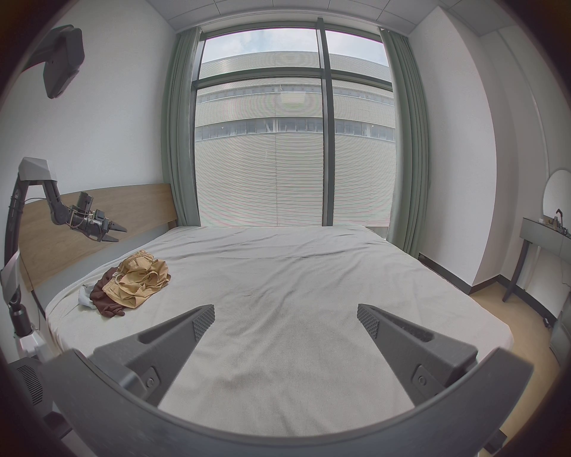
### Where along the depth axis is the surface at (x=241, y=308), counting from the camera?
A. 6.2 inches
B. 3.6 inches
C. 10.7 inches
D. 18.3 inches
D

### How far away does the surface at (x=411, y=289) sit from the point where this was shot?
A. 19.1 inches
B. 38.8 inches
A

### Tell me if the surface at (x=340, y=229) is beyond 39 inches from the camera.
A. No
B. Yes
B

### Is the surface at (x=213, y=254) further away from the camera than the surface at (x=203, y=357)?
A. Yes
B. No
A

### What's the range from the camera to the surface at (x=395, y=206)?
A. 53.1 inches
B. 25.4 inches
A

### Could you estimate how far the surface at (x=363, y=188) is from the camera?
A. 56.5 inches
B. 25.7 inches
A

